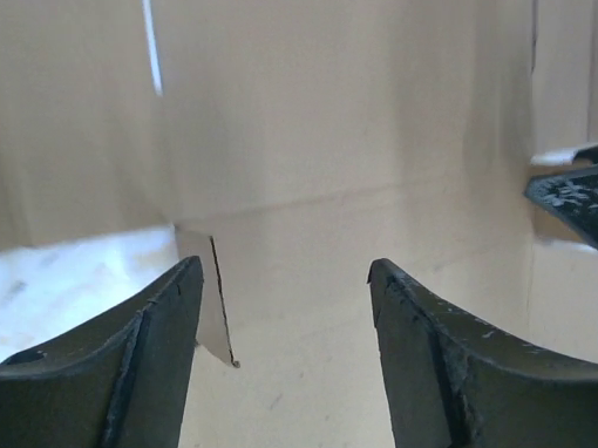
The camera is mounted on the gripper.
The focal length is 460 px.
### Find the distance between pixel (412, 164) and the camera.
Somewhere near 277 mm.

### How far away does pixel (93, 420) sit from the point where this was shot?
About 69 mm.

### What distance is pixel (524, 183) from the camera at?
Maybe 328 mm.

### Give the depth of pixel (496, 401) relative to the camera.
I'd say 63 mm.

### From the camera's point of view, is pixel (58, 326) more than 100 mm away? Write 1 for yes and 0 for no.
1

